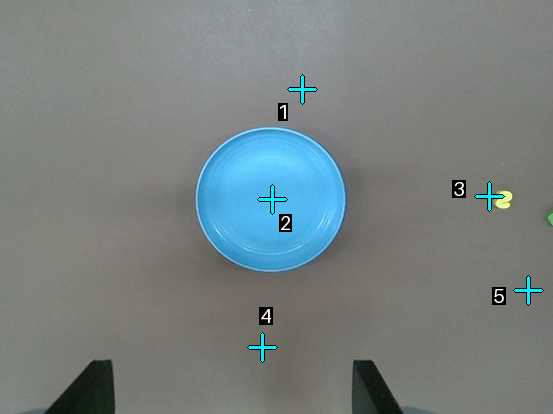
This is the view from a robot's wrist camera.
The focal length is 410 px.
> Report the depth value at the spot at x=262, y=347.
Around 621 mm
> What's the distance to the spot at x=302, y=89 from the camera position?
Around 524 mm
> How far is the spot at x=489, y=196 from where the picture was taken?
Around 563 mm
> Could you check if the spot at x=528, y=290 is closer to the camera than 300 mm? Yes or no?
No
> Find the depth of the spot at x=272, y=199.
Around 554 mm
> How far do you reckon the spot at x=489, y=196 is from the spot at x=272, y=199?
Around 296 mm
